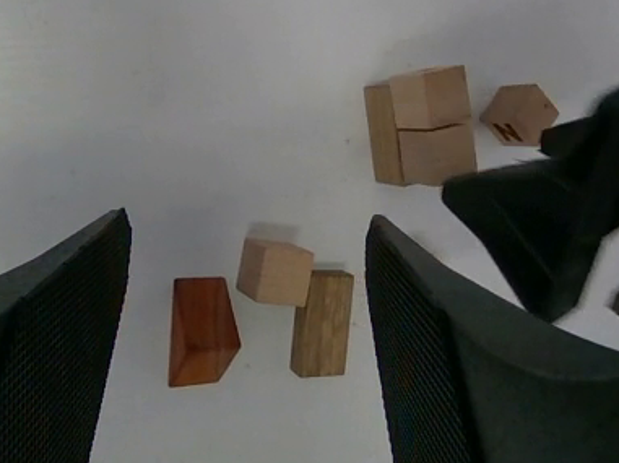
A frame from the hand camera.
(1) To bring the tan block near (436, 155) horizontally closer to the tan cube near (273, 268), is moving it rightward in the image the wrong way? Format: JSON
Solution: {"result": "yes"}
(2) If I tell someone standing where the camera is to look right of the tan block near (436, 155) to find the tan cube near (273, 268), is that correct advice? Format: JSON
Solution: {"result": "no"}
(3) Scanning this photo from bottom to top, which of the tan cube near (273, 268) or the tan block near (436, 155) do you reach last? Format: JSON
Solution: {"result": "the tan block"}
